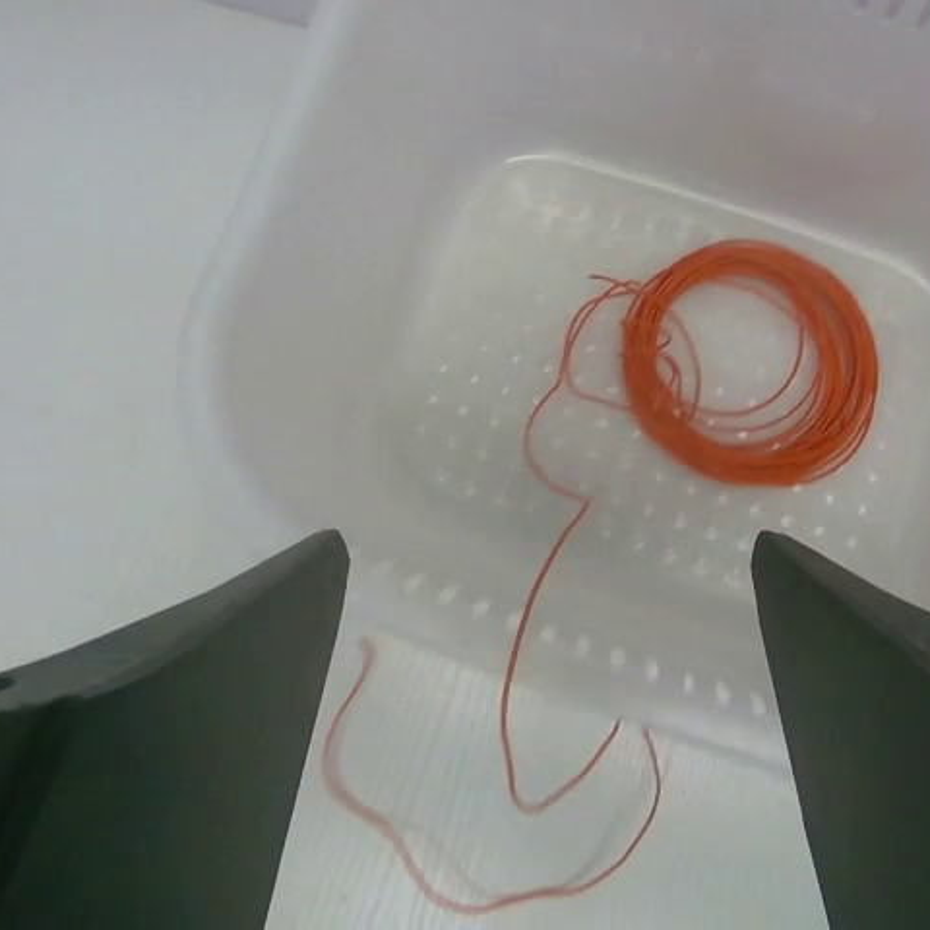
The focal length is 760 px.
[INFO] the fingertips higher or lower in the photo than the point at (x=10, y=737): higher
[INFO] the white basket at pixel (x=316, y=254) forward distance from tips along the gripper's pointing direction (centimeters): 18
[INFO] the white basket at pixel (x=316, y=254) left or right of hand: left
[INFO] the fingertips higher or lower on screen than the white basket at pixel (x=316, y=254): lower
